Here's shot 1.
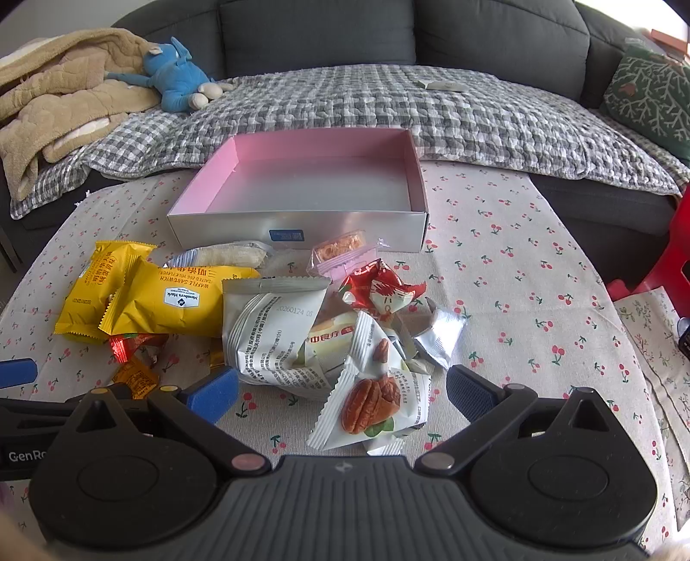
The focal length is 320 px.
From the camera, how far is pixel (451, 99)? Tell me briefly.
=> The range from the camera to pixel (451, 99) is 0.420 meters.
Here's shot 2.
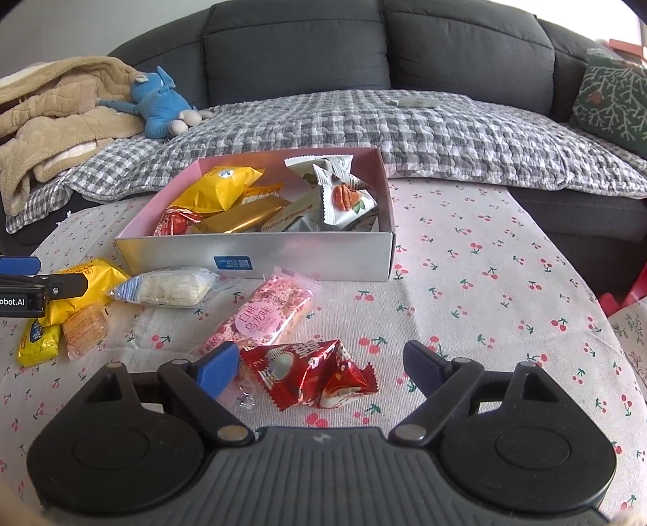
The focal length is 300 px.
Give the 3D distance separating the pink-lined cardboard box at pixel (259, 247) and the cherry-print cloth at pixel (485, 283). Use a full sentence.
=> The direct distance between the pink-lined cardboard box at pixel (259, 247) and the cherry-print cloth at pixel (485, 283) works out to 0.183 meters.
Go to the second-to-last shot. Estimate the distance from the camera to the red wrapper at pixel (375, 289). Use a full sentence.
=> Seen from the camera, the red wrapper at pixel (375, 289) lies at a depth of 0.204 meters.
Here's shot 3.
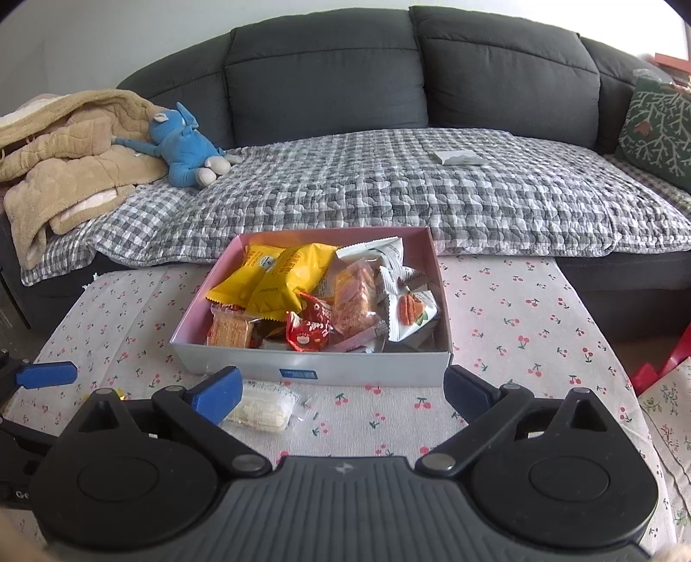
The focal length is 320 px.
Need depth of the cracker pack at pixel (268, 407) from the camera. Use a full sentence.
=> The cracker pack at pixel (268, 407) is at a depth of 0.239 meters.
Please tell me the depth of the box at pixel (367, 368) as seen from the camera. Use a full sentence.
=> The camera sees the box at pixel (367, 368) at a depth of 0.251 meters.
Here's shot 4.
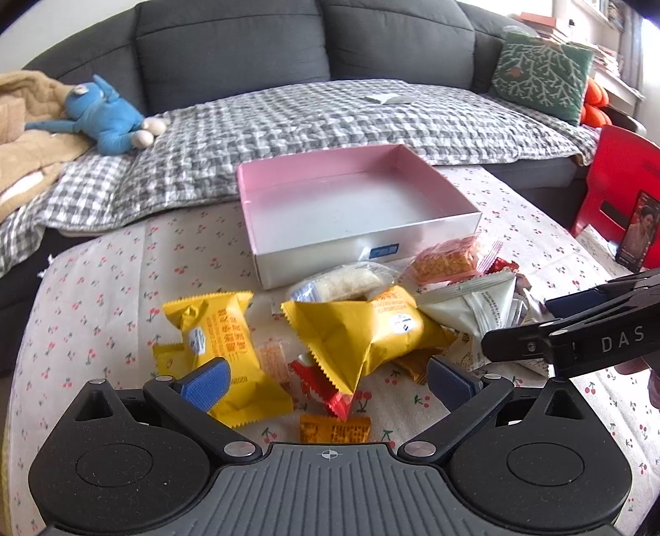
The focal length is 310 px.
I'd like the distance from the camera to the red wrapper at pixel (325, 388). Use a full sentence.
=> The camera sees the red wrapper at pixel (325, 388) at a depth of 0.171 meters.
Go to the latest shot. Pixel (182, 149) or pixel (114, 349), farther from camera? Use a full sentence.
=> Ranking pixel (182, 149) and pixel (114, 349) by depth, the farther comes out as pixel (182, 149).
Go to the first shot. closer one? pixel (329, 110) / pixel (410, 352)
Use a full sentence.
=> Checking pixel (329, 110) against pixel (410, 352), the one with less depth is pixel (410, 352).
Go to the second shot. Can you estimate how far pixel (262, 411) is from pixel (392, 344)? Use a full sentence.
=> The direct distance between pixel (392, 344) and pixel (262, 411) works out to 0.090 meters.
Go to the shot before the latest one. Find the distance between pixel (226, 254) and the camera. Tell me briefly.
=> Along the camera's viewing axis, pixel (226, 254) is 0.381 meters out.
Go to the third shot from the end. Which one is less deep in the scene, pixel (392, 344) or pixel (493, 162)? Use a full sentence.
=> Looking at pixel (392, 344) and pixel (493, 162), the camera sits closer to pixel (392, 344).
